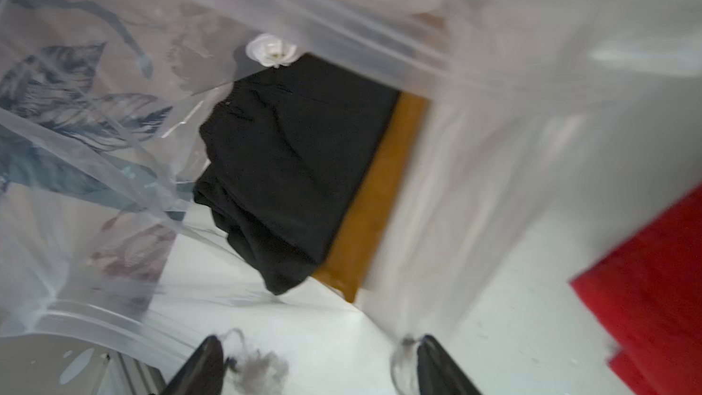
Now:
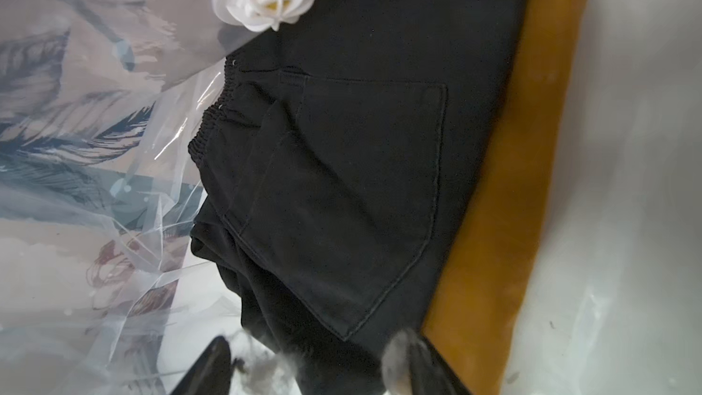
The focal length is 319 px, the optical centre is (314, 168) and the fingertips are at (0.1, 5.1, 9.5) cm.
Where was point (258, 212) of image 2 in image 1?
[247, 175]
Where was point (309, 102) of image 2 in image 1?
[289, 109]
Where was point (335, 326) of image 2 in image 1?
[287, 239]
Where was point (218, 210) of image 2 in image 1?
[217, 174]
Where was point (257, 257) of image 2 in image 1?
[242, 203]
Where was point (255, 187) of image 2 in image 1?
[246, 159]
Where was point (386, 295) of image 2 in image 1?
[319, 222]
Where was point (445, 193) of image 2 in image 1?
[354, 168]
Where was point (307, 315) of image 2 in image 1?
[271, 235]
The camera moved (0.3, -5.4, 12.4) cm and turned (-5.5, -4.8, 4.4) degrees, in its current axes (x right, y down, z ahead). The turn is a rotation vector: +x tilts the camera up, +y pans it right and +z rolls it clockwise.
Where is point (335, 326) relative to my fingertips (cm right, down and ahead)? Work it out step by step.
Match in image 1: (287, 239)
Lens distortion: small
Corrected for the turn = (287, 239) rotated by (5.5, 4.8, -4.4) degrees = (318, 208)
Parallax in y = 208 - 326 = -118 px
Pixels from centre = 208 - 168 = 40 px
Depth = (focal length * move down - pixels from centre * move ahead) / parallax = (319 * (-5.4) - 40 * 12.4) / (-118) = (-1722.6 - 496) / (-118) = -2218.6 / (-118) = 18.8 cm
Right of the camera ~ 1.2 cm
Down from the camera ~ 8.6 cm
Offset = (right, down, depth) - fingertips = (1.2, 8.6, 18.8) - (0.1, 5.1, 9.5) = (1.1, 3.5, 9.3) cm
Between the fingers? no
